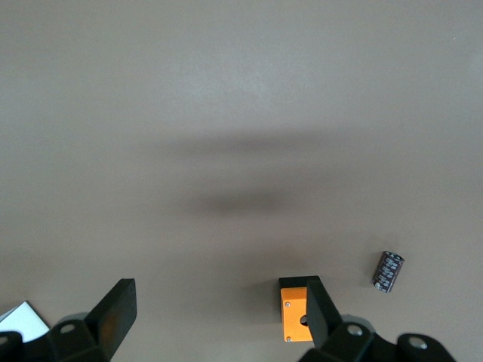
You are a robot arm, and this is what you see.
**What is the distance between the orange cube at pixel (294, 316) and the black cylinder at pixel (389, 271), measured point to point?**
0.17 m

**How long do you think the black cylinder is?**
0.07 m

